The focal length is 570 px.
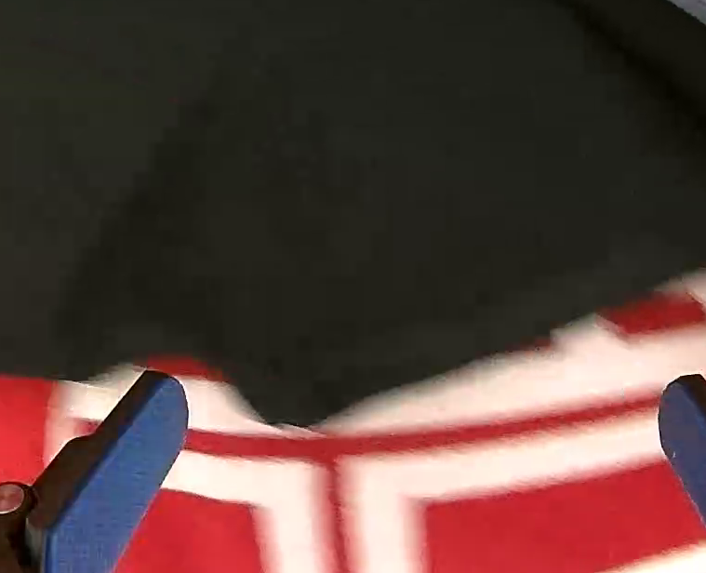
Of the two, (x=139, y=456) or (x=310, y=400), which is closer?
(x=139, y=456)

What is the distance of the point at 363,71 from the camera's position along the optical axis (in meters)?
0.175

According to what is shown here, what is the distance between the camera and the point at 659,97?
169mm

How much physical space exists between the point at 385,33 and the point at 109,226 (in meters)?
0.111

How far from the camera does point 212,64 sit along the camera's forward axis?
175 mm

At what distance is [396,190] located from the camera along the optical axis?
17.4cm

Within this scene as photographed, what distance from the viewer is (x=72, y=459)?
8.4 cm

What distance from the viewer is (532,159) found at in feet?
0.567

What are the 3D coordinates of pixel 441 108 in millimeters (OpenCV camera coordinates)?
(28, -56, 174)

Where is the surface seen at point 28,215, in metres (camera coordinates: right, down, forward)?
(-0.112, -0.020, 0.172)

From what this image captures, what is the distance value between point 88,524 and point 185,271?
10.5 cm

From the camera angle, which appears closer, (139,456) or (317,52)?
(139,456)

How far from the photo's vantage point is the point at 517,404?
17.2 centimetres

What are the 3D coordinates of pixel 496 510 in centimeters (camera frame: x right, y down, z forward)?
(4.4, 7.3, 16.9)

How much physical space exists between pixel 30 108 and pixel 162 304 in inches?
3.42

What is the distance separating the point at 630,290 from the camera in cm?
17.2

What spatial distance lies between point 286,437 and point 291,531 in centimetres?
3.2

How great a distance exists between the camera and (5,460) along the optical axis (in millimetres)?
173

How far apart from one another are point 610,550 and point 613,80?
16.2 cm

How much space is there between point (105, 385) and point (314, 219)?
88mm

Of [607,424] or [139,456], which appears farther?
[607,424]
